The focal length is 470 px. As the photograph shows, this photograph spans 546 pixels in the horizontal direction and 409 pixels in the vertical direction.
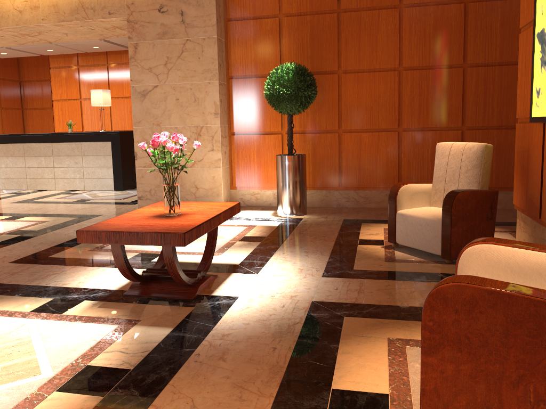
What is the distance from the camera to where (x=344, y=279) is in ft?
11.6

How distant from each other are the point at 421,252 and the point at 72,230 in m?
3.92

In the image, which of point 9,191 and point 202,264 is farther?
point 9,191

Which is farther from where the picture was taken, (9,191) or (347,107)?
(9,191)

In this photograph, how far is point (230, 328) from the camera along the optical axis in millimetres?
2714

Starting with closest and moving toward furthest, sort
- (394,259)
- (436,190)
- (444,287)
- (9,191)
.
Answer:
(444,287) → (394,259) → (436,190) → (9,191)

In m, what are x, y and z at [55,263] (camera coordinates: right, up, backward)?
(-1.91, -0.69, -4.15)

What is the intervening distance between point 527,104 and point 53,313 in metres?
4.01

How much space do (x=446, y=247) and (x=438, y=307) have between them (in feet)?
7.59

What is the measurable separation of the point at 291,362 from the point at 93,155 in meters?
7.93

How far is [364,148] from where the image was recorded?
6.47m

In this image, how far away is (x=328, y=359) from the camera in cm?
232

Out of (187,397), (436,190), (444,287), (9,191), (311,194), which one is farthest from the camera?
(9,191)

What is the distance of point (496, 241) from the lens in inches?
84.3

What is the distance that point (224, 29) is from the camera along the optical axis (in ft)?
22.0

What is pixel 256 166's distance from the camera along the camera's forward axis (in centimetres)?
684

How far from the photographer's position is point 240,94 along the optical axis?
6.76m

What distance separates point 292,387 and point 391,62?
510cm

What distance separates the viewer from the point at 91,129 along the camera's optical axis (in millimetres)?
11670

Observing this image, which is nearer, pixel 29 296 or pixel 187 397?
pixel 187 397

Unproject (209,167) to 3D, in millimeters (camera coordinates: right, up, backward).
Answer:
(-891, 256, -6659)

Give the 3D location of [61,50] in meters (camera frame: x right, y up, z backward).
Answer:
(-4.61, 2.96, -10.31)

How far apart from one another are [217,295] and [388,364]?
137 cm
